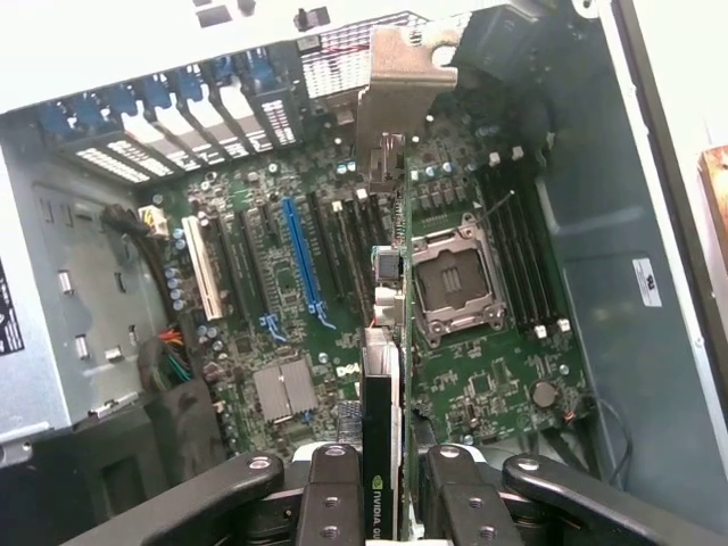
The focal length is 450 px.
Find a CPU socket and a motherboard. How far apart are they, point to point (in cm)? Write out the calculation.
CPU socket: pixel (461, 296), depth ≈ 37.7 cm
Motherboard: pixel (274, 230), depth ≈ 37.2 cm
Difference across the image ≈ 16.5 cm
Depth difference = 37.7 - 37.2 = 0.5 cm
Straight-line distance = sqrt(difference across the image^2 + depth difference^2) = sqrt(16.5^2 + 0.5^2) = 16.5 cm
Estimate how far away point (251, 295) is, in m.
0.375
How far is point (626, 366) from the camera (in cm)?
31.9
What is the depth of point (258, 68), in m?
0.259
